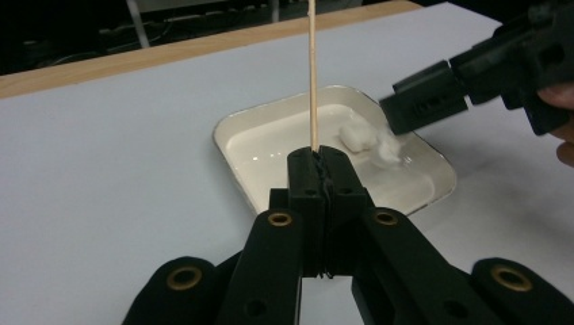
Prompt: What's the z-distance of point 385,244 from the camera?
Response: Somewhere near 0.064 m.

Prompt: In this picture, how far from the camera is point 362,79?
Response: The depth is 0.336 m.

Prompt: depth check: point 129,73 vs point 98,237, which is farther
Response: Point 129,73 is the more distant one.

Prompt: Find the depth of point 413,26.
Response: The depth is 0.444 m.

